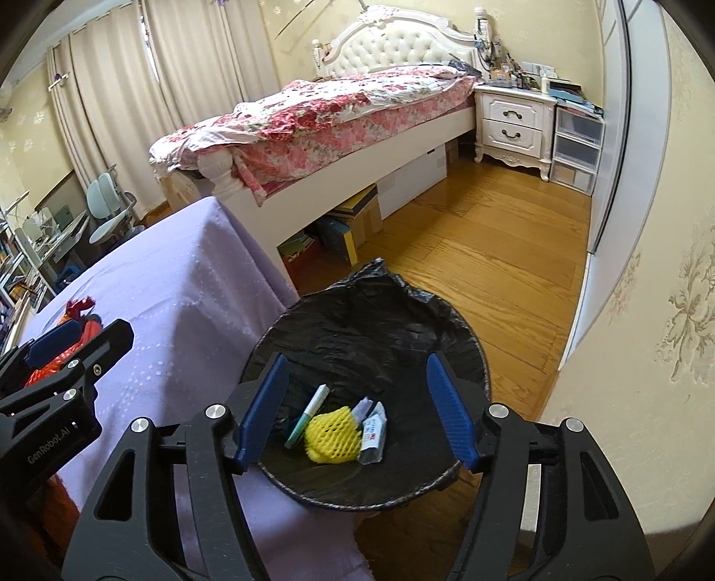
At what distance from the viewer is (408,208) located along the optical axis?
1.324 metres

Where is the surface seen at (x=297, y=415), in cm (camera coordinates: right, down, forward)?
(-7.6, 16.0, 31.6)

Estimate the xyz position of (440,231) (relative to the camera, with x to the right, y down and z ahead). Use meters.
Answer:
(0.360, -0.251, 1.161)

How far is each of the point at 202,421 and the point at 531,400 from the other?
31.04 inches

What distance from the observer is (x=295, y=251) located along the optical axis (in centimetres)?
107.0

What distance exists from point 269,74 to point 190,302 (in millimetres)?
3476

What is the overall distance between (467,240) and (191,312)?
43.23 inches

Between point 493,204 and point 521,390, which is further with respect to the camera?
point 493,204

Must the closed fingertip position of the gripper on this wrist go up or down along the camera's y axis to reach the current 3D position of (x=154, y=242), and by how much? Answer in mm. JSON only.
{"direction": "up", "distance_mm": 104}

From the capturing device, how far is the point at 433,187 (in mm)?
1445

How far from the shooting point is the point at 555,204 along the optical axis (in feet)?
3.893

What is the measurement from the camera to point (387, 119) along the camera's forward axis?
0.950 m

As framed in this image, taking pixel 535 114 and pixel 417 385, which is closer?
pixel 417 385

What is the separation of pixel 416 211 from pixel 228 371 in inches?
47.81

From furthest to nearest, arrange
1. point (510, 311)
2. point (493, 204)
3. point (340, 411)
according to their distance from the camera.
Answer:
point (493, 204) > point (510, 311) > point (340, 411)

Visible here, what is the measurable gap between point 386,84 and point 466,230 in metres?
0.751

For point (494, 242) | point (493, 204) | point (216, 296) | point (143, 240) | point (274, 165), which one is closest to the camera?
point (216, 296)

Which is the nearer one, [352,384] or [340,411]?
[340,411]

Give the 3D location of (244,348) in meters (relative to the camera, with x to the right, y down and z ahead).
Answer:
(-0.137, 0.071, 0.305)

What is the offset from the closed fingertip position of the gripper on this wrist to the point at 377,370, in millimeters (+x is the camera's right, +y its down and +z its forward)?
(24, 70, 220)

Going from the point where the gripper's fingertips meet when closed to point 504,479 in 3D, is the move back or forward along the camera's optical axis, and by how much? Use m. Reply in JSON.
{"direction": "back", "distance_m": 0.083}

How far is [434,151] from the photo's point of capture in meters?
1.324

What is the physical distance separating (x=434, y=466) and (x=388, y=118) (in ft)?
3.690

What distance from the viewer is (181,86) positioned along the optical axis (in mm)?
1780

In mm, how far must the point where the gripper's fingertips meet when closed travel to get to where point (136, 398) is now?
164

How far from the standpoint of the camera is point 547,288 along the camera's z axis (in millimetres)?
838

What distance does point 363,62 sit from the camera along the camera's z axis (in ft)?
6.301
